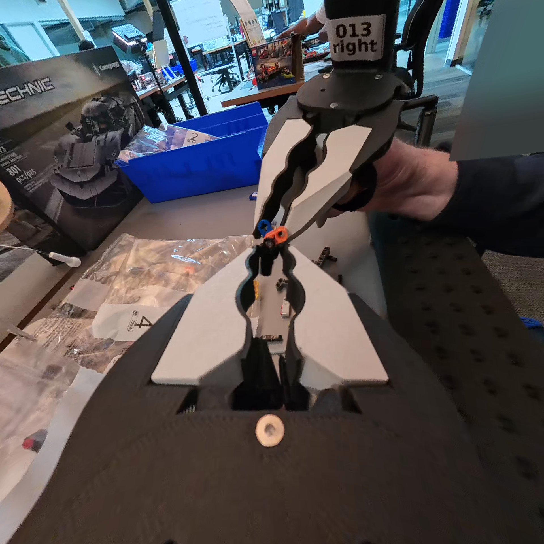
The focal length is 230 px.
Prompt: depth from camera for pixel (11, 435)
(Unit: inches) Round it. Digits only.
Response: 9

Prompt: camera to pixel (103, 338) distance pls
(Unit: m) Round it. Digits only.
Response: 0.24

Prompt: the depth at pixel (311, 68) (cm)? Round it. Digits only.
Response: 148

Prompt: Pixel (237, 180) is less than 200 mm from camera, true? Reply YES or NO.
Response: NO

